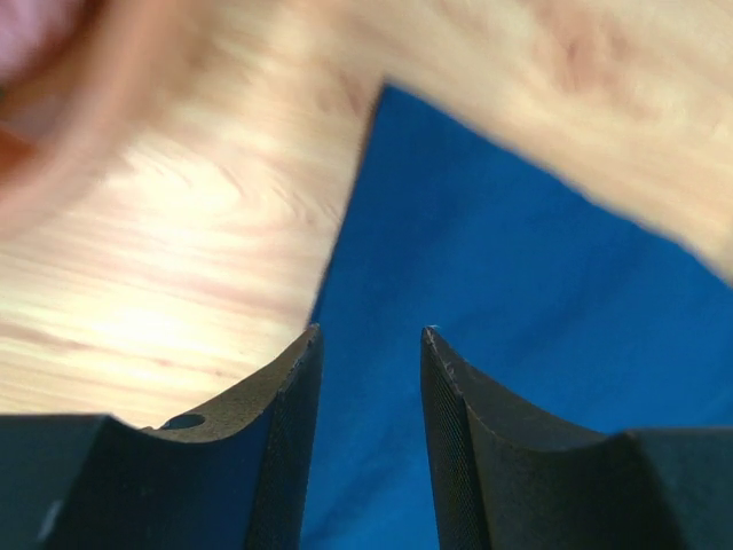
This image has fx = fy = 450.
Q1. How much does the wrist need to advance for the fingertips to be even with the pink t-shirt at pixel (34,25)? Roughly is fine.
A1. 0.17 m.

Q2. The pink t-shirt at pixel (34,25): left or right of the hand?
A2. Left.

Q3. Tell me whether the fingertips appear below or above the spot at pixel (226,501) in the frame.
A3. Above.

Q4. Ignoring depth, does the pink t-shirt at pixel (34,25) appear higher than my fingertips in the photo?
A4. Yes.

